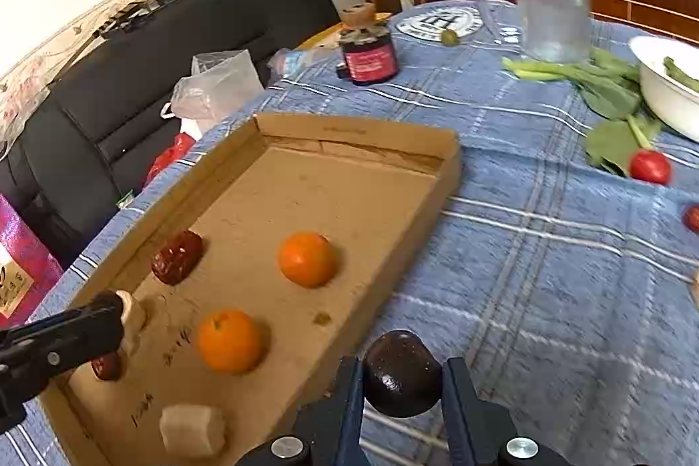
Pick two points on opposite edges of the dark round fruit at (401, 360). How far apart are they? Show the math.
Real span ≈ 2.8 cm
Endpoints: (401, 329), (403, 418)
Span in pixels = √((403 - 401)² + (418 - 329)²) = 89 px
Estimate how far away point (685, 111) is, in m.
0.252
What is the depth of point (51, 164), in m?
0.756
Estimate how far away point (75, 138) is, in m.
0.789
